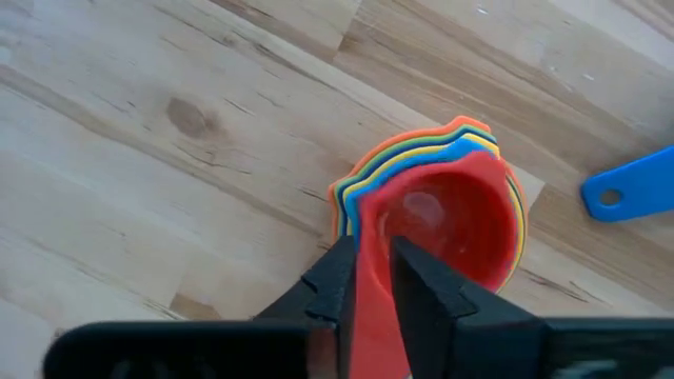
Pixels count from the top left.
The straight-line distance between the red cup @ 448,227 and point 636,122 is 0.144 metres.
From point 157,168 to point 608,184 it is 0.263 metres.
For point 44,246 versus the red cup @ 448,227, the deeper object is point 44,246.
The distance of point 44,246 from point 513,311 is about 0.263 metres.
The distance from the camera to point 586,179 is 0.201 metres.
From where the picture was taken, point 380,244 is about 0.142 metres away.
